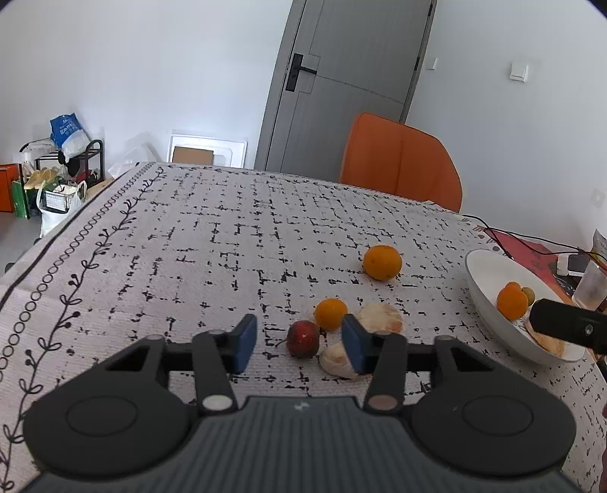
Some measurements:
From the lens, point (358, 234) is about 13.6 inches away.
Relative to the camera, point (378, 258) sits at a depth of 10.4 inches.
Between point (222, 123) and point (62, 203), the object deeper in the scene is point (222, 123).
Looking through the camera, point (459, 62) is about 42.4 inches away.
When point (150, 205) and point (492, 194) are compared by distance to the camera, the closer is point (150, 205).
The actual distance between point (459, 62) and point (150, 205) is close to 63.5 inches.
